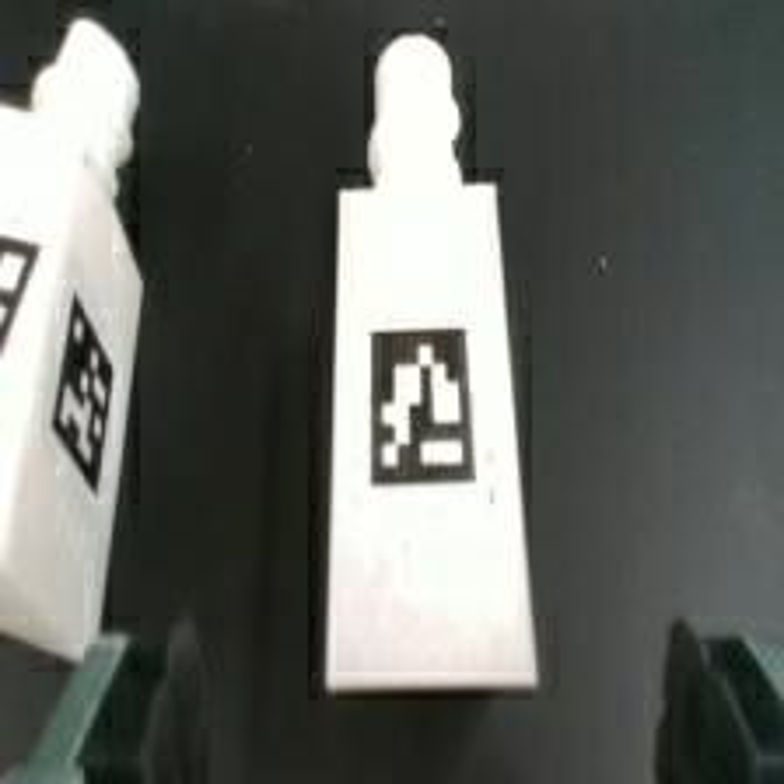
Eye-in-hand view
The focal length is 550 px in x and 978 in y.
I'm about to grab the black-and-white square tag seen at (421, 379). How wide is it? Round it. Approximately 0.02 m.
